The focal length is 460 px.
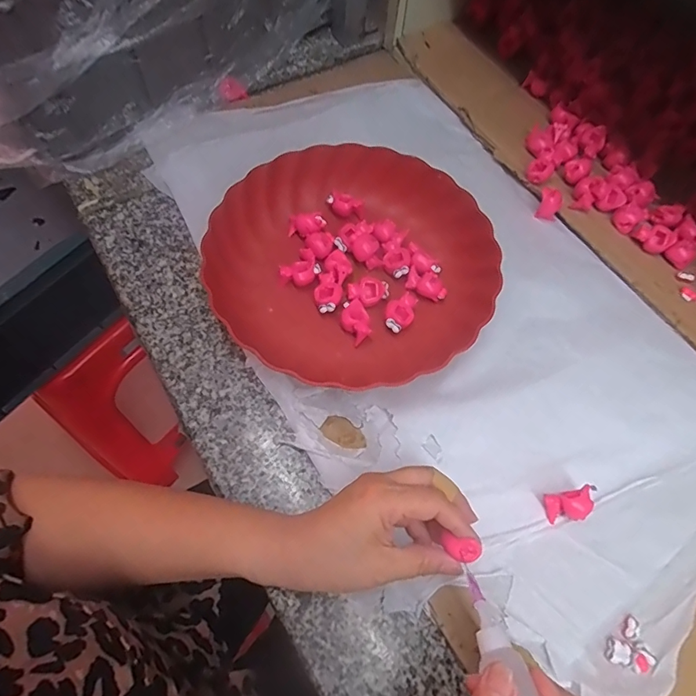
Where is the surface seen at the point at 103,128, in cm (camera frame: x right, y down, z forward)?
(-24.7, -22.2, 46.7)

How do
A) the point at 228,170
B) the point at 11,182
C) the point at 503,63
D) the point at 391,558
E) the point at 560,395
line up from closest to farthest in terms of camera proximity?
the point at 391,558 → the point at 560,395 → the point at 228,170 → the point at 503,63 → the point at 11,182

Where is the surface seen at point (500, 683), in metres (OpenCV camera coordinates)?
(0.076, 0.166, 0.229)

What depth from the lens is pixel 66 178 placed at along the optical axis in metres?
0.472

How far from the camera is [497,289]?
37.4cm

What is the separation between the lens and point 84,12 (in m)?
0.371

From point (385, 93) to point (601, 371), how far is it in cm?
38.1

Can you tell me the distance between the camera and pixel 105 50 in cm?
40.6

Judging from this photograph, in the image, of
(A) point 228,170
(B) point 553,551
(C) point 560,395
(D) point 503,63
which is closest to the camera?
(B) point 553,551

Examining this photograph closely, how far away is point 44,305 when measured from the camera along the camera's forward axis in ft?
1.779

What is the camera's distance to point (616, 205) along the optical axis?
0.462 m

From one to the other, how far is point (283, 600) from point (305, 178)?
1.179ft

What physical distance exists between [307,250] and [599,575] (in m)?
0.342

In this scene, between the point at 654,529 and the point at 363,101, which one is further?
the point at 363,101

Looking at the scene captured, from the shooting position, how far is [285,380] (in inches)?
14.89

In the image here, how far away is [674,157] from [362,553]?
1.739 ft

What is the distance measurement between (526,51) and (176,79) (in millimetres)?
409

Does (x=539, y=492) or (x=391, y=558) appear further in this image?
(x=539, y=492)

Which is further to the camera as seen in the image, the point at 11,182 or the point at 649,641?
the point at 11,182

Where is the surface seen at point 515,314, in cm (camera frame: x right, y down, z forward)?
(14.9, -3.0, 41.0)

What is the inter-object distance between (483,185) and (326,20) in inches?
11.85

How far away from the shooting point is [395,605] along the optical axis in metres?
0.322

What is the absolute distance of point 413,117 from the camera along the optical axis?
20.33 inches
